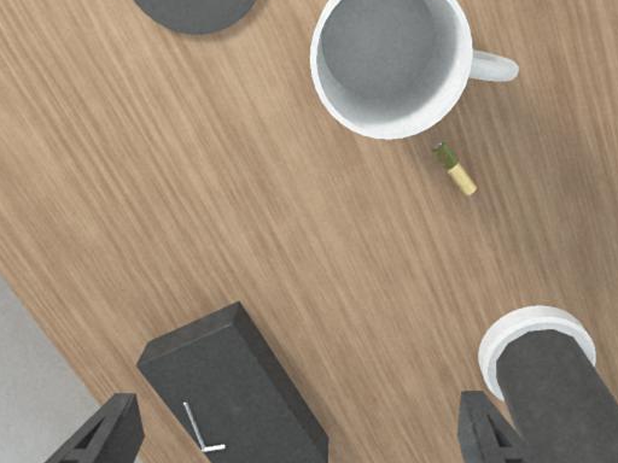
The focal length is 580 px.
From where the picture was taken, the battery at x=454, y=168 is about 41.1 cm away.
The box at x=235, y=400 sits 46.9 cm from the camera.
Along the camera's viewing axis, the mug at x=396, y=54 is 38.9 cm out.
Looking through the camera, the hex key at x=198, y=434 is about 48.1 cm away.
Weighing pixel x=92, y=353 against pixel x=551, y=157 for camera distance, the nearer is pixel x=551, y=157.
